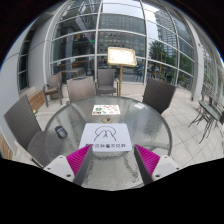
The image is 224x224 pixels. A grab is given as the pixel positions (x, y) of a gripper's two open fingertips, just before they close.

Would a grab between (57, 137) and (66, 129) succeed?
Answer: Yes

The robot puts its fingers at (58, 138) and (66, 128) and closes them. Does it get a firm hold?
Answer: Yes

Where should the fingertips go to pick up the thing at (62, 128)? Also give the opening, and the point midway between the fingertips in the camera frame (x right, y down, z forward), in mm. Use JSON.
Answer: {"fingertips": [[55, 135], [65, 129]], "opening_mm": 80, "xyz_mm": [-315, 127, 460]}

